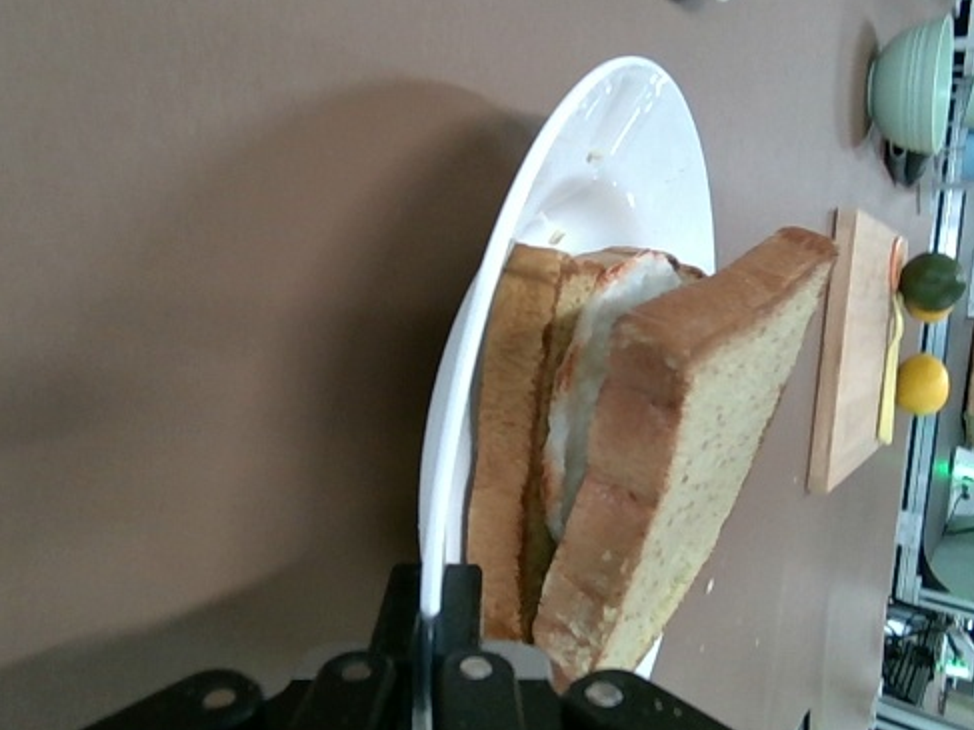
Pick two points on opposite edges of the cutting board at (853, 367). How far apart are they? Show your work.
Real size ≈ 23.5 cm
Opposite edges: (841, 480), (870, 216)
Apparent size = √((870 - 841)² + (480 - 216)²) = 266 px
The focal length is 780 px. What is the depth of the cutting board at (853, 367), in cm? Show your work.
Depth = focal length · real size / apparent size = 780 · 23.5 / 266 = 68.9 cm
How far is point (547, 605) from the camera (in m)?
0.18
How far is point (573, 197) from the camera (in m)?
0.22
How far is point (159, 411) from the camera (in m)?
0.15
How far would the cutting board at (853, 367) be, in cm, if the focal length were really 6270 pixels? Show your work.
Depth = focal length · real size / apparent size = 6270 · 23.5 / 266 = 553.9 cm
